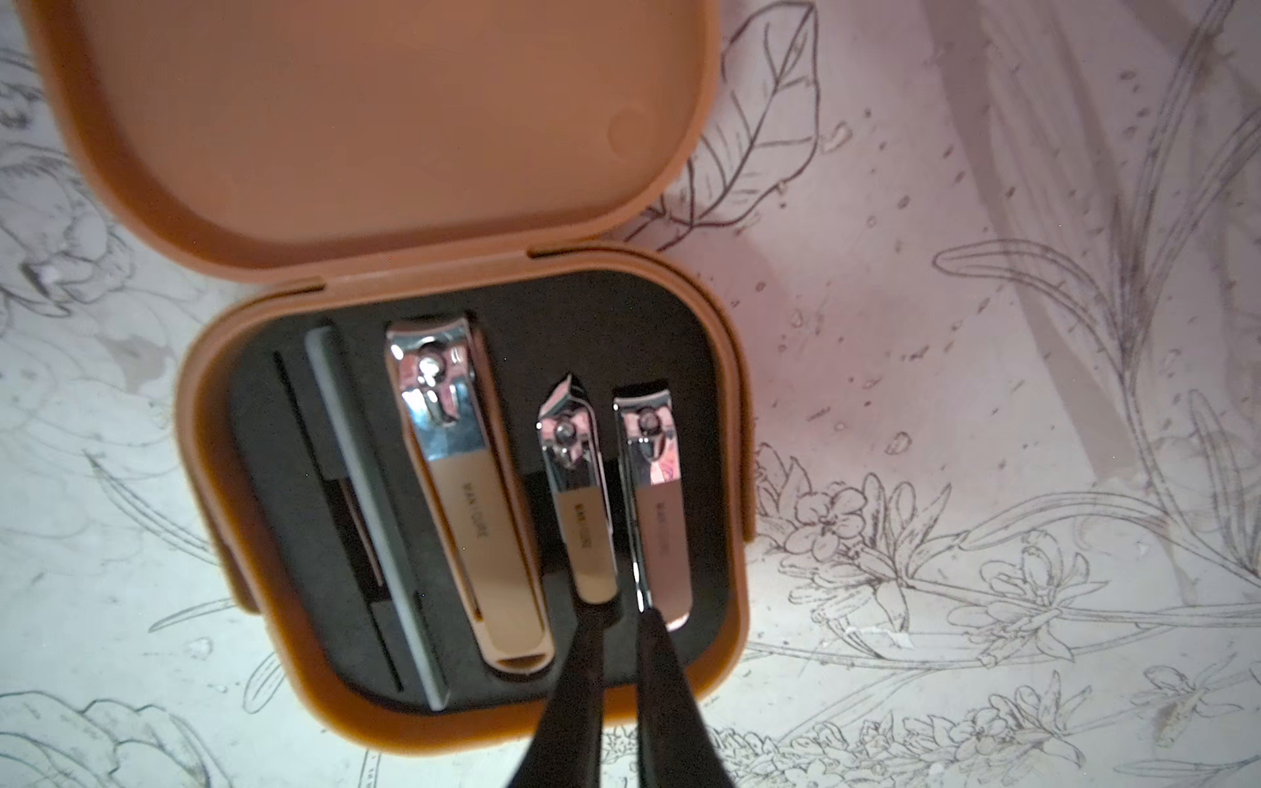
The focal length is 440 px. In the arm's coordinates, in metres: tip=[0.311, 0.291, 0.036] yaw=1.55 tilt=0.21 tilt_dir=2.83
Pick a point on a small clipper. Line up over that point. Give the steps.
Small clipper: at (659, 505)
Going straight down, the gripper lands at: (620, 597)
Error right in the image ≈ 0.008 m
Error up in the image ≈ 0.025 m
Image right, in the arm's axes = (cos(yaw), sin(yaw)) = (cos(1.55), sin(1.55)) = (0.021, 1.000)
Image up, in the arm's axes = (-sin(yaw), cos(yaw)) = (-1.000, 0.021)
Move = error right × image right + error up × image up = 0.008 × (0.021, 1.000) + 0.025 × (-1.000, 0.021) = (-0.025, 0.009) m
Goal = tip + move = (0.311, 0.291) + (-0.025, 0.009) = (0.286, 0.300) m
Distance to move = √((-0.025)² + 0.009²) = 0.027 m
Already lined up (within 0.02 m)? 0.027 ≥ 0.02, so no
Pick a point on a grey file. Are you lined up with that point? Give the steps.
Grey file: at (361, 490)
Going straight down, the gripper lands at: (620, 597)
Error right in the image ≈ -0.054 m
Error up in the image ≈ 0.030 m
Image right, in the arm's axes = (cos(yaw), sin(yaw)) = (cos(1.55), sin(1.55)) = (0.021, 1.000)
Image up, in the arm's axes = (-sin(yaw), cos(yaw)) = (-1.000, 0.021)
Move = error right × image right + error up × image up = -0.054 × (0.021, 1.000) + 0.030 × (-1.000, 0.021) = (-0.031, -0.053) m
Goal = tip + move = (0.311, 0.291) + (-0.031, -0.053) = (0.280, 0.238) m
Distance to move = √((-0.031)² + (-0.053)²) = 0.061 m
Lined up (within 0.02 m)? 0.061 ≥ 0.02, so no
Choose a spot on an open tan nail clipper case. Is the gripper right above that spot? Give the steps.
Open tan nail clipper case: at (204, 444)
Going straight down, the gripper lands at: (620, 597)
Error right in the image ≈ -0.081 m
Error up in the image ≈ 0.041 m
Image right, in the arm's axes = (cos(yaw), sin(yaw)) = (cos(1.55), sin(1.55)) = (0.021, 1.000)
Image up, in the arm's axes = (-sin(yaw), cos(yaw)) = (-1.000, 0.021)
Move = error right × image right + error up × image up = -0.081 × (0.021, 1.000) + 0.041 × (-1.000, 0.021) = (-0.043, -0.080) m
Goal = tip + move = (0.311, 0.291) + (-0.043, -0.080) = (0.268, 0.211) m
Distance to move = √((-0.043)² + (-0.080)²) = 0.091 m
Lined up (within 0.02 m)? 0.091 ≥ 0.02, so no
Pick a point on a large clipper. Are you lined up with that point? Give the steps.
Large clipper: at (464, 490)
Going straight down, the gripper lands at: (620, 597)
Error right in the image ≈ -0.033 m
Error up in the image ≈ 0.030 m
Image right, in the arm's axes = (cos(yaw), sin(yaw)) = (cos(1.55), sin(1.55)) = (0.021, 1.000)
Image up, in the arm's axes = (-sin(yaw), cos(yaw)) = (-1.000, 0.021)
Move = error right × image right + error up × image up = -0.033 × (0.021, 1.000) + 0.030 × (-1.000, 0.021) = (-0.031, -0.032) m
Goal = tip + move = (0.311, 0.291) + (-0.031, -0.032) = (0.280, 0.259) m
Distance to move = √((-0.031)² + (-0.032)²) = 0.045 m
Lined up (within 0.02 m)? 0.045 ≥ 0.02, so no
